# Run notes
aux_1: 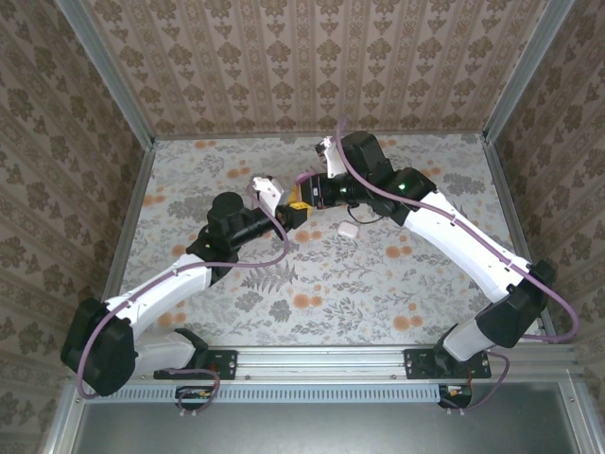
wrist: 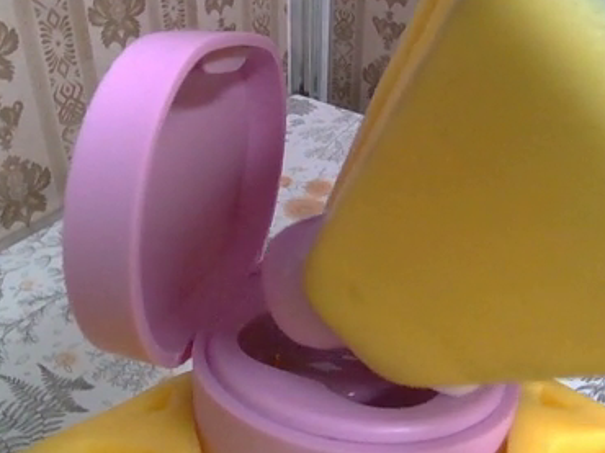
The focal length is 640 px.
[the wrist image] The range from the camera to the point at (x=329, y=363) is 3.1 inches.
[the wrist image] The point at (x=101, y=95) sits 2.4 inches from the camera.
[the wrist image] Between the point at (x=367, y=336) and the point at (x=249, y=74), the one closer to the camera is the point at (x=367, y=336).
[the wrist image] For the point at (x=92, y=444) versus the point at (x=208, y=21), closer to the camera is the point at (x=92, y=444).
